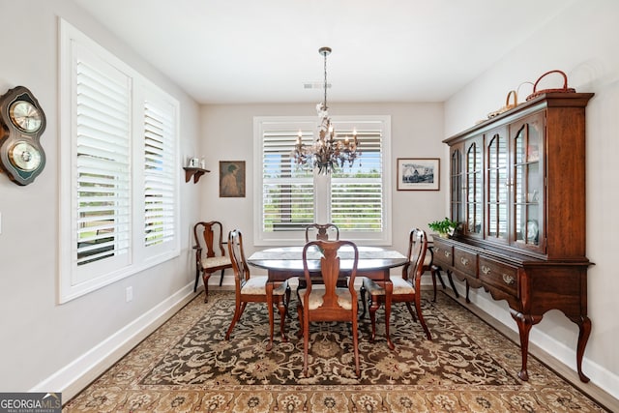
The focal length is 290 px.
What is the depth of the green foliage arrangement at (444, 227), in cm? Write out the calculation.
Edges: (428, 226), (457, 226)
Real size: about 33.8 cm
Size in pixels = 457 - 428 = 29 px
Distance from the camera = focal length * real size / size in pixels = 290 * 33.8 / 29 = 338.0 cm
